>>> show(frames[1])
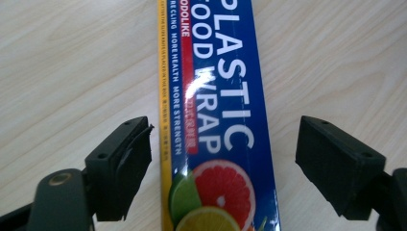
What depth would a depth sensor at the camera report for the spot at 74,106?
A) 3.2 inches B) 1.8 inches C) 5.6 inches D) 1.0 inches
C
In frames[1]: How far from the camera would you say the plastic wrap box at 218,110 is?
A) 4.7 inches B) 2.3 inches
A
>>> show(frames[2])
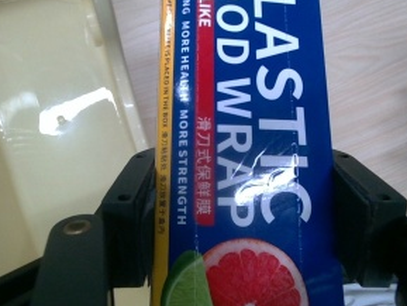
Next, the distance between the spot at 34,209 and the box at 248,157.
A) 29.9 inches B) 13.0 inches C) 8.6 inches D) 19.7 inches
B
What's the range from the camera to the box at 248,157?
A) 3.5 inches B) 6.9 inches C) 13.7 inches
A
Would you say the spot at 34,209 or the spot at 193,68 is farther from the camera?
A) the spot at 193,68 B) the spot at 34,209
B
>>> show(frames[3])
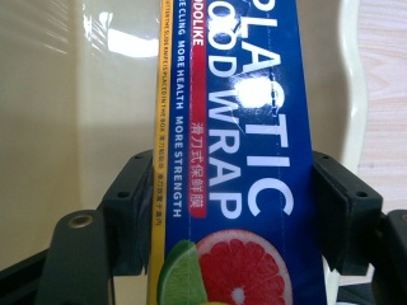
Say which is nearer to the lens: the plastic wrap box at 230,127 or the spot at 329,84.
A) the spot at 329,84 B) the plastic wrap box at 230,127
B
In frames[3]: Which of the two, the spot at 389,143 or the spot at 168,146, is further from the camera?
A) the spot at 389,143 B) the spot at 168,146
A
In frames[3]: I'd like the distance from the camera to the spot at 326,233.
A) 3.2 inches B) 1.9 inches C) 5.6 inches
A
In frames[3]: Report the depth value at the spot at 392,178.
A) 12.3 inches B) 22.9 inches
A
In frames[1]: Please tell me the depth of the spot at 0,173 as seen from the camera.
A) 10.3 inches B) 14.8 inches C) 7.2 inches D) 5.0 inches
D
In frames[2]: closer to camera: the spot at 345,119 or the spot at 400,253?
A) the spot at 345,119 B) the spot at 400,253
B
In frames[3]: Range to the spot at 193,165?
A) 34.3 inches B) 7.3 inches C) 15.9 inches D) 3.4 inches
D
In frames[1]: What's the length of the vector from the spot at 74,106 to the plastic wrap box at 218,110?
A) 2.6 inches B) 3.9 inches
B
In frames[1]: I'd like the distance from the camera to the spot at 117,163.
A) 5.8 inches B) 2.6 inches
B
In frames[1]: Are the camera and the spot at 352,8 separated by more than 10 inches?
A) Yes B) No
B
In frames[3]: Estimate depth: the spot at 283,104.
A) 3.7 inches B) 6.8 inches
A
